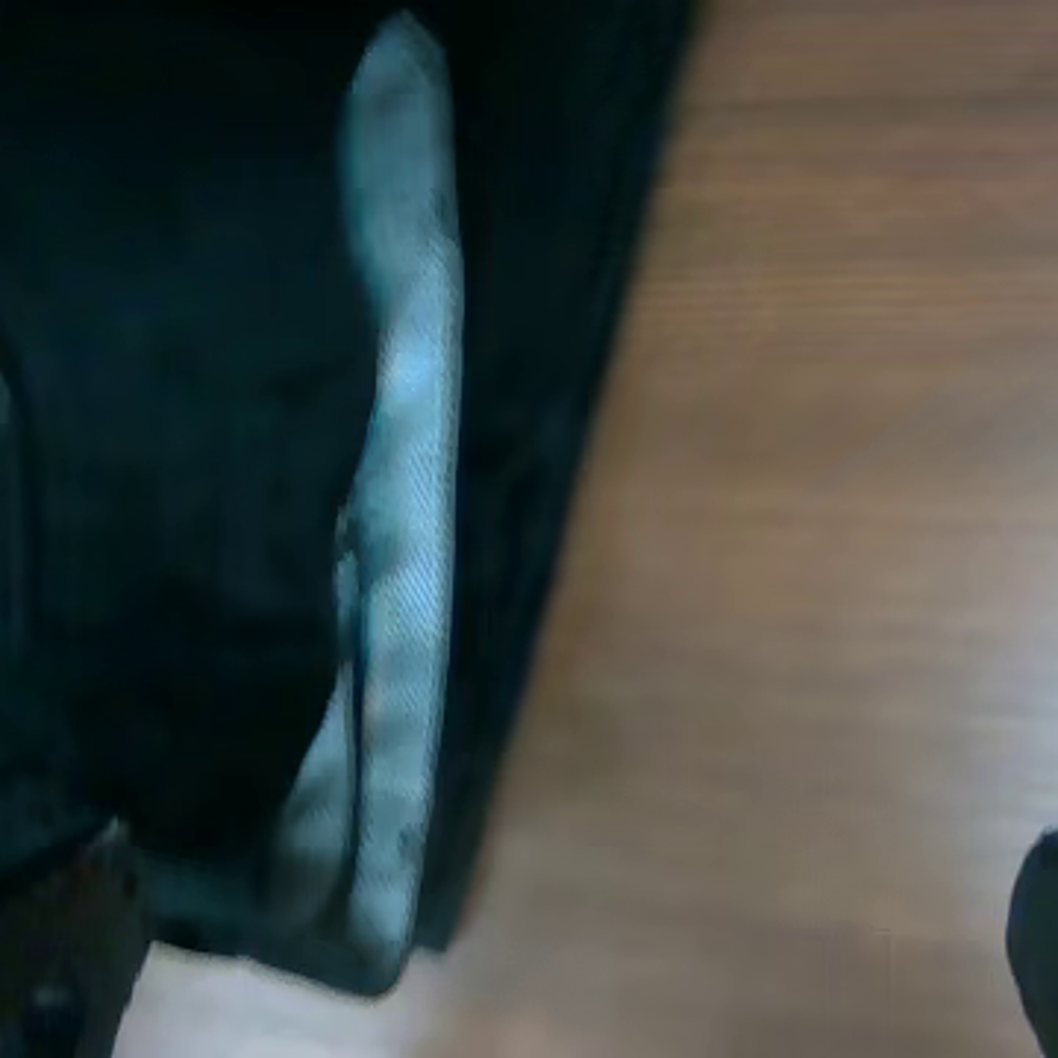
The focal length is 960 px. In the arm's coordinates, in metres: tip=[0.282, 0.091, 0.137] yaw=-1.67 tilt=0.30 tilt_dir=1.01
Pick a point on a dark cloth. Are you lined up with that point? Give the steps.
Dark cloth: at (10, 318)
Going straight down, the gripper lands at: (746, 492)
Gap right in the image ≈ -0.211 m
Gap up in the image ≈ 0.037 m
Image right, in the arm's axes = (cos(yaw), sin(yaw)) = (cos(-1.67), sin(-1.67)) = (-0.099, -0.995)
Image up, in the arm's axes = (-sin(yaw), cos(yaw)) = (0.995, -0.099)
Move = gap right * image right + gap up * image up = -0.211 * (-0.099, -0.995) + 0.037 * (0.995, -0.099) = (0.058, 0.206) m
Target = tip + move = (0.282, 0.091) + (0.058, 0.206) = (0.340, 0.297) m
Length of the move = sqrt(0.058^2 + 0.206^2) = 0.214 m
Lined up (within 0.02 m)? 0.214 >= 0.02, so no
